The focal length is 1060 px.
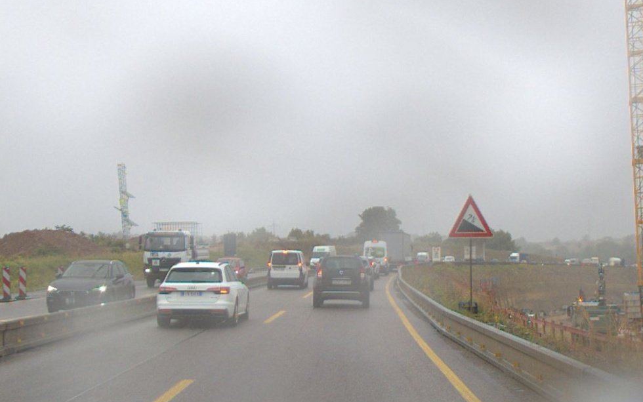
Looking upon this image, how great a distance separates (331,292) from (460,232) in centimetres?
676

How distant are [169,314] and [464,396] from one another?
11.7m

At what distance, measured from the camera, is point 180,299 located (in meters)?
22.6

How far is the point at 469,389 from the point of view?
41.2 ft

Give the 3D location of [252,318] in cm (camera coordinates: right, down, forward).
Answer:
(-149, 240, 2271)

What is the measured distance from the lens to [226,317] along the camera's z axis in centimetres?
2287

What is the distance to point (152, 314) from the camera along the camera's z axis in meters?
22.6

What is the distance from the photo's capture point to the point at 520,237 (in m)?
26.7

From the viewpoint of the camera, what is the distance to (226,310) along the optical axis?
2239 cm

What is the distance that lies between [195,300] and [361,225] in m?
5.95

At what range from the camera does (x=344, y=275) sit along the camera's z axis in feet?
107

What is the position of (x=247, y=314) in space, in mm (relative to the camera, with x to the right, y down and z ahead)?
(-1590, 2325, 22718)

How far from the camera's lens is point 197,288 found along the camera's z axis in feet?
74.2

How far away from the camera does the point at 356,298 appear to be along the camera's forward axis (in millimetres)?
33443

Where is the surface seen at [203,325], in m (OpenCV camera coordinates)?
(-2.53, 2.54, 22.58)
